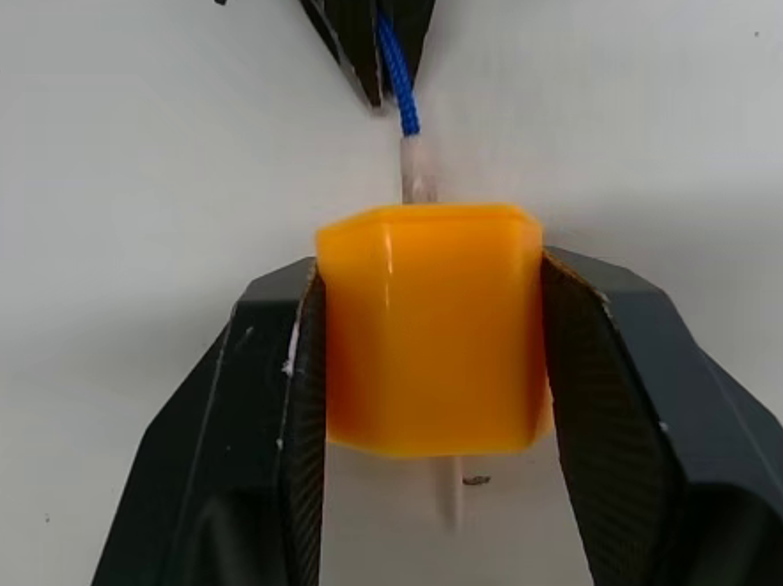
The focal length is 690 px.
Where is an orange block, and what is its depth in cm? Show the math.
Pixel: (433, 293)
Opposite edges: (427, 206), (440, 453)
Span in pixels = sqrt((440 - 427)**2 + (453 - 206)**2) = 247 px
Physical span ~ 3.1 cm
Depth = focal length * physical span / span in pixels = 690 * 3.1 / 247 = 8.7 cm
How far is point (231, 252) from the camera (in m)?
0.11
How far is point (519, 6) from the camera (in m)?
0.12
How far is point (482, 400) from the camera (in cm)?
8.5
